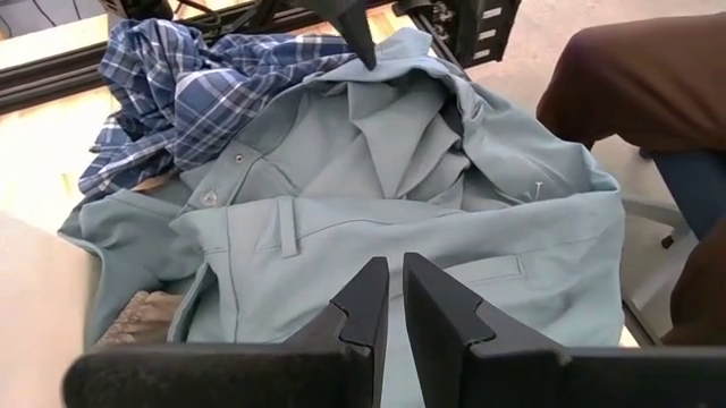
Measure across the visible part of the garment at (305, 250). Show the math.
Physical size ≈ 43.8 cm
Opposite edges: (91, 318), (593, 161)
Apparent size = √((593 − 91)² + (318 − 161)²) = 526 px
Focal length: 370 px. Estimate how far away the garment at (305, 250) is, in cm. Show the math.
Distance = focal length × physical size ÷ apparent size = 370 × 43.8 ÷ 526 = 30.8 cm
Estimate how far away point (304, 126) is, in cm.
33.5
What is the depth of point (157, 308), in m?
0.32
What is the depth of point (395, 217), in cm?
29.4
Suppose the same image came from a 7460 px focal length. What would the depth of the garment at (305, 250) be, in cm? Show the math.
Distance = focal length × physical size ÷ apparent size = 7460 × 43.8 ÷ 526 = 621.2 cm
